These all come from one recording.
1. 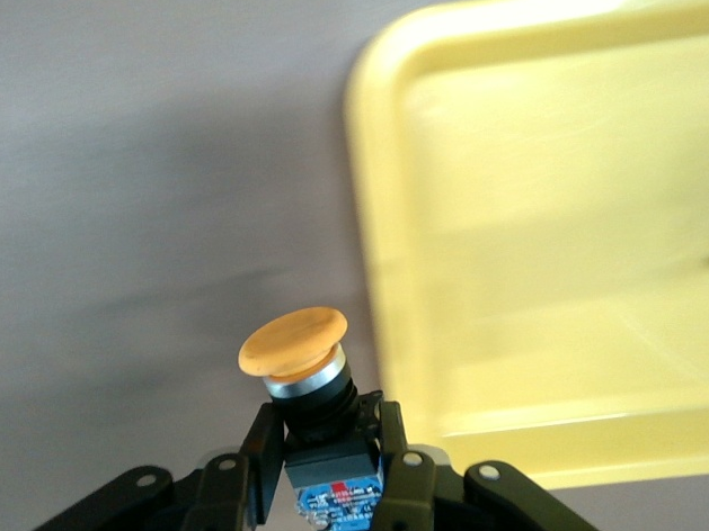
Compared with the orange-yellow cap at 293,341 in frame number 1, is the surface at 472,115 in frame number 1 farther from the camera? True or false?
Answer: true
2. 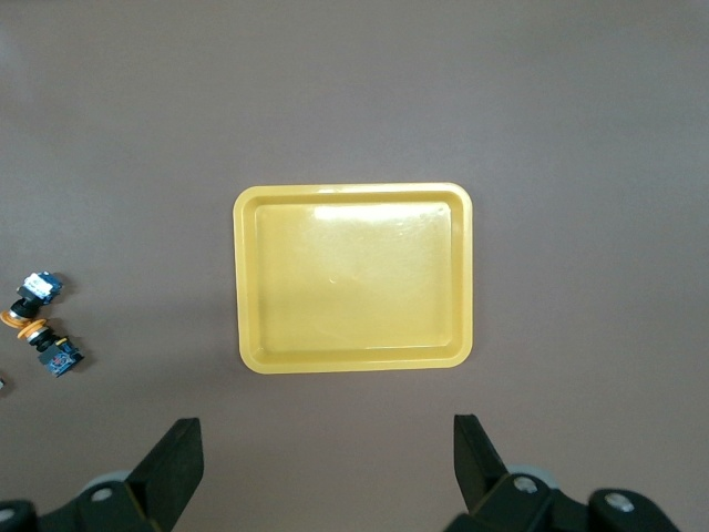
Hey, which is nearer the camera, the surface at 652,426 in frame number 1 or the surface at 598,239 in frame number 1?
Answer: surface at 598,239 in frame number 1
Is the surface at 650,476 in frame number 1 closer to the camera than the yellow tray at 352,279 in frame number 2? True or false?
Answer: true
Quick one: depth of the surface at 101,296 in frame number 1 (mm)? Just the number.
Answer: 241
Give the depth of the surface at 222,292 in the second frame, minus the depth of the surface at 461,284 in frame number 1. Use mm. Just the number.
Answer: 385
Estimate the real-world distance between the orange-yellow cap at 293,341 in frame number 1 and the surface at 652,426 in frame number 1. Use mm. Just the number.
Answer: 250
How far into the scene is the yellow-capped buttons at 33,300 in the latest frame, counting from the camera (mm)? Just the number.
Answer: 588
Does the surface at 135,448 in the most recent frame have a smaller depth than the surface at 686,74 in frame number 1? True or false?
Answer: false
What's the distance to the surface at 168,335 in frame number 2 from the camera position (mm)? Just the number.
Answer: 625
